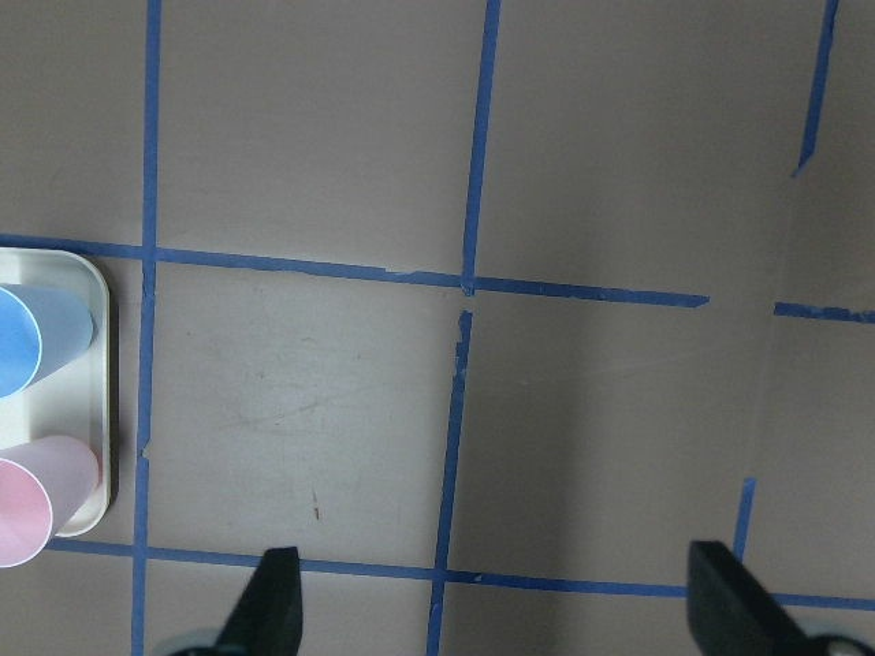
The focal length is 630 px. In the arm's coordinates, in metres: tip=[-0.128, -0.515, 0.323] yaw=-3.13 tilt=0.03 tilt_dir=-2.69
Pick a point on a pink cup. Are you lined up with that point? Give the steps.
Pink cup: at (49, 474)
Where the gripper would land: (449, 361)
Error right in the picture ≈ -0.275 m
Error up in the picture ≈ -0.062 m
Picture right, in the arm's axes = (cos(yaw), sin(yaw)) = (cos(-3.13), sin(-3.13)) = (-1.000, -0.012)
Picture up, in the arm's axes = (-sin(yaw), cos(yaw)) = (0.012, -1.000)
Move = error right × picture right + error up × picture up = -0.275 × (-1.000, -0.012) + (-0.062) × (0.012, -1.000) = (0.274, 0.065) m
New position = tip + move = (-0.128, -0.515) + (0.274, 0.065) = (0.146, -0.450) m
Length of the move = √(0.274² + 0.065²) = 0.282 m
Lined up (within 0.02 m)? 0.282 ≥ 0.02, so no
